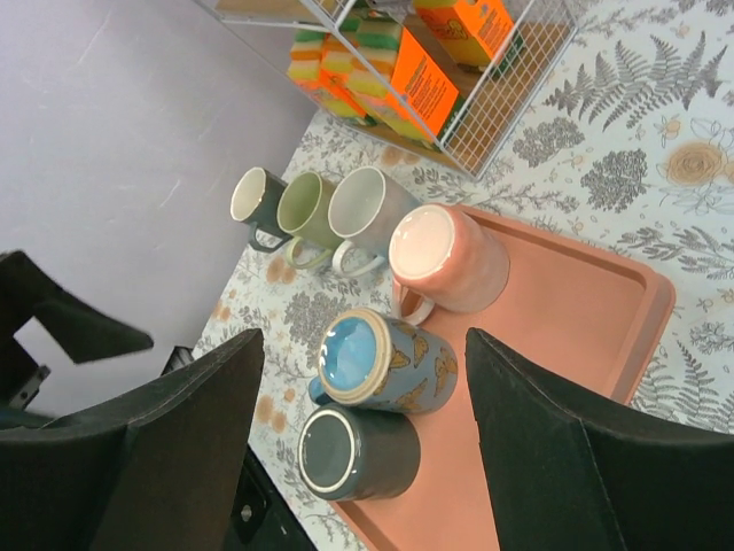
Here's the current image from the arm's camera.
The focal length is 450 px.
> If you scatter-plot the objects' pixel coordinates on matplotlib's default y-up axes without inverting them, which of the blue mug at column 381, row 362 or the pink mug at column 447, row 258 is plotted higher?
the blue mug
> With pixel rows counted downward from the top edge, which has the smaller row number, the pink mug at column 447, row 258 or the blue mug at column 381, row 362?
the pink mug
